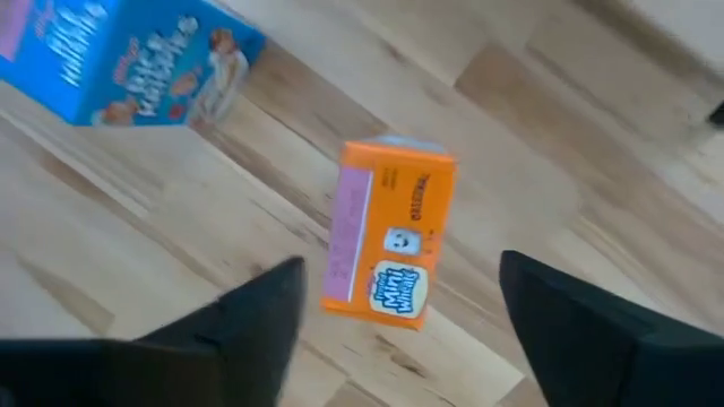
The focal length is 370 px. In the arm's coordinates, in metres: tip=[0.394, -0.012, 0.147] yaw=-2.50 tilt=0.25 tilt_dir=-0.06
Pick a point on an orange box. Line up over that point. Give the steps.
Orange box: at (396, 185)
Going straight down, the gripper lands at: (412, 237)
Error right in the image ~ -0.007 m
Error up in the image ~ 0.019 m
Image right, in the arm's axes = (cos(yaw), sin(yaw)) = (cos(-2.50), sin(-2.50)) = (-0.801, -0.598)
Image up, in the arm's axes = (-sin(yaw), cos(yaw)) = (0.598, -0.801)
Move = error right * image right + error up * image up = -0.007 * (-0.801, -0.598) + 0.019 * (0.598, -0.801) = (0.017, -0.011) m
Goal = tip + move = (0.394, -0.012) + (0.017, -0.011) = (0.411, -0.023) m
Distance to move = sqrt(0.017**2 + (-0.011)**2) = 0.02025 m
Already lined up (within 0.02 m)? 0.02025 >= 0.02, so no
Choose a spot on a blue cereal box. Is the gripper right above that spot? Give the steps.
Blue cereal box: at (125, 62)
Going straight down, the gripper lands at: (412, 237)
Error right in the image ~ -0.127 m
Error up in the image ~ 0.069 m
Image right, in the arm's axes = (cos(yaw), sin(yaw)) = (cos(-2.50), sin(-2.50)) = (-0.801, -0.598)
Image up, in the arm's axes = (-sin(yaw), cos(yaw)) = (0.598, -0.801)
Move = error right * image right + error up * image up = -0.127 * (-0.801, -0.598) + 0.069 * (0.598, -0.801) = (0.143, 0.021) m
Goal = tip + move = (0.394, -0.012) + (0.143, 0.021) = (0.537, 0.009) m
Distance to move = sqrt(0.143**2 + 0.021**2) = 0.145 m
Lined up (within 0.02 m)? 0.145 >= 0.02, so no
